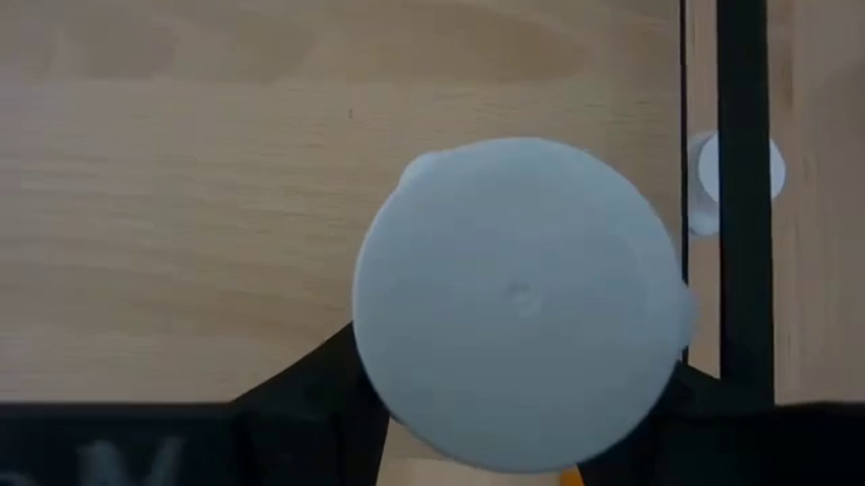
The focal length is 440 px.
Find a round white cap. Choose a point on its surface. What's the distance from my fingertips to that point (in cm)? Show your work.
Where the fingertips would meet: pixel (476, 323), depth ≈ 11.0 cm
Round white cap: pixel (523, 305), depth ≈ 6.0 cm
Forward = object depth − fingertip depth = 6.0 − 11.0 = -5.0 cm
Right of the fingertips ≈ 0.2 cm
Down from the fingertips ≈ -1.1 cm
Straight-line distance = √(forward² + right² + down²) = √((-5.0)² + 0.2² + (-1.1)²) = 5.1 cm
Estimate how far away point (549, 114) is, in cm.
13.8
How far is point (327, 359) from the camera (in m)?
0.072
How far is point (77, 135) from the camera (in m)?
0.142
